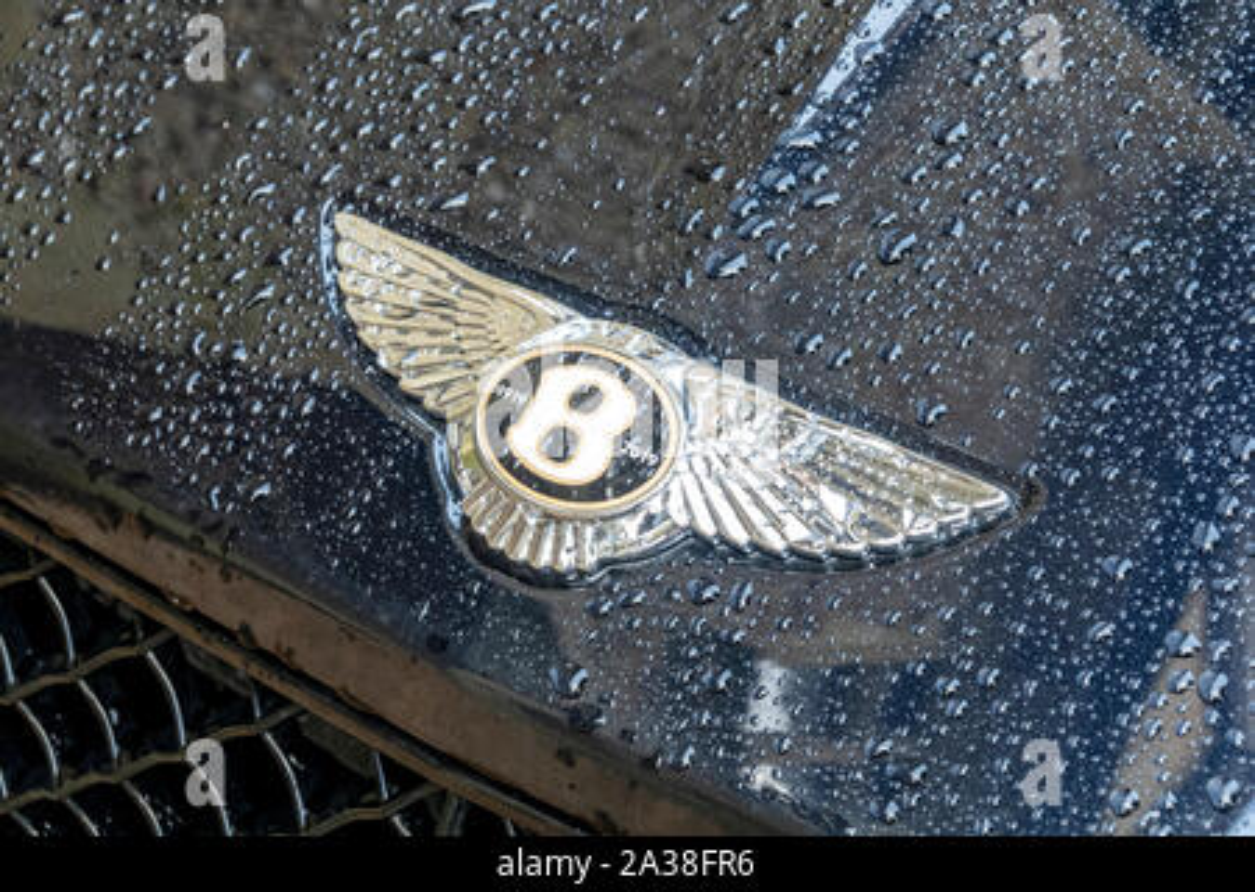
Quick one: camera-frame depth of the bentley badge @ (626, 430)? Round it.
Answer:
49 centimeters
